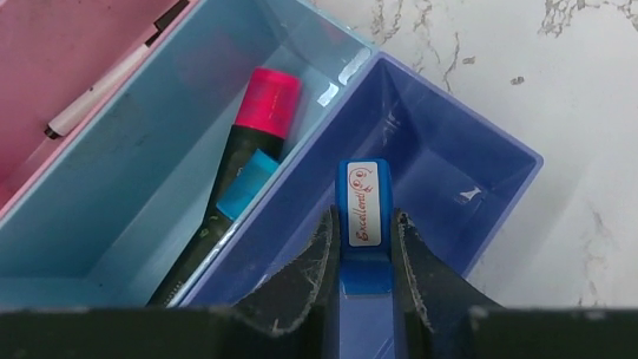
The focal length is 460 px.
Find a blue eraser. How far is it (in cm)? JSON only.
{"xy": [362, 183], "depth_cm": 15.3}
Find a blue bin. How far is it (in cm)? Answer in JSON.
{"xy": [460, 171], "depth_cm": 23.2}
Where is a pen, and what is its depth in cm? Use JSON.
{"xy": [68, 118], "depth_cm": 24.5}
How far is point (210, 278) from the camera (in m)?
0.161
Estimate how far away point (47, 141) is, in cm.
25.1
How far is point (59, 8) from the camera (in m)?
0.215
